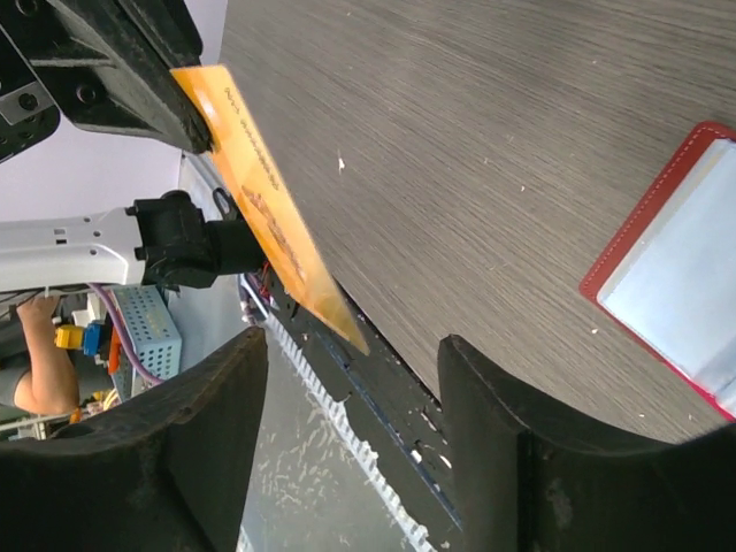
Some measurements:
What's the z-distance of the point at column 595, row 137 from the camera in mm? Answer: 270
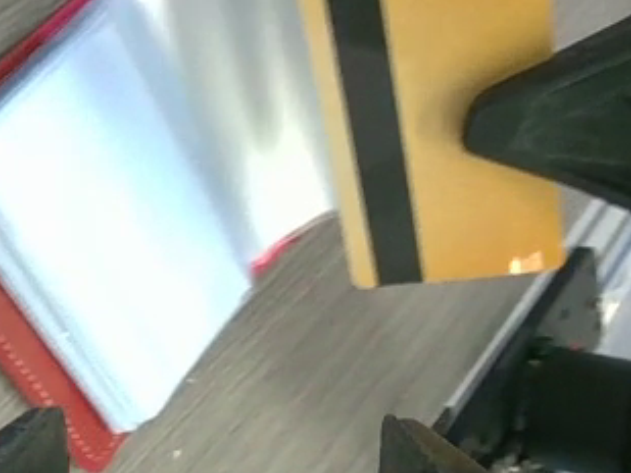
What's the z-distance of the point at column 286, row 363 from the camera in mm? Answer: 312
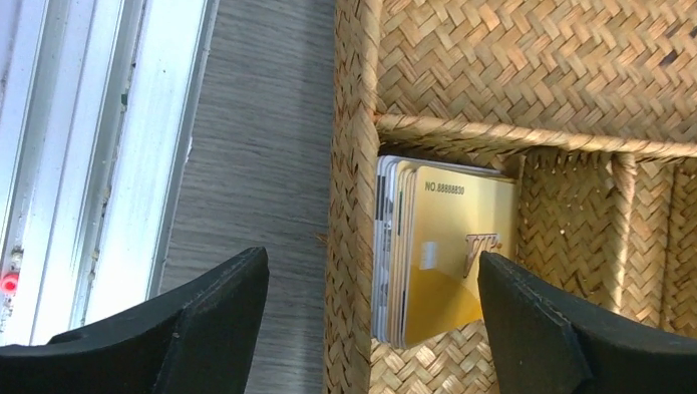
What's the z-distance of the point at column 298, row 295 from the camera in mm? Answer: 178
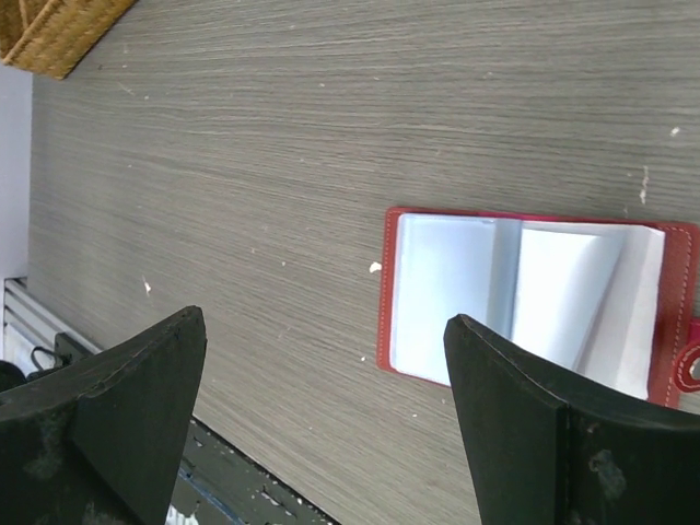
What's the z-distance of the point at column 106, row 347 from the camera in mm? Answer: 542
